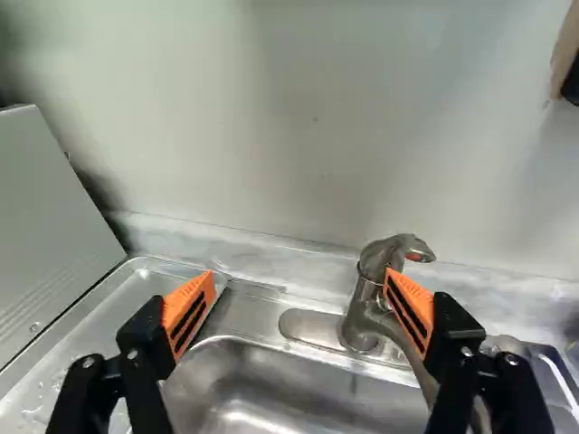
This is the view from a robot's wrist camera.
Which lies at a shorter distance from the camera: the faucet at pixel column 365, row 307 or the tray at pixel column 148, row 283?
The faucet is closer.
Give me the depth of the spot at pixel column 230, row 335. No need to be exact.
The spot at pixel column 230, row 335 sits about 356 mm away.
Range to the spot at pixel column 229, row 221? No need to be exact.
That's 421 mm.
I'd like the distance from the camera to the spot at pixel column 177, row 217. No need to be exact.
Around 448 mm.
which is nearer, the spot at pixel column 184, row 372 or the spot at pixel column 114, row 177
The spot at pixel column 184, row 372 sits closer.
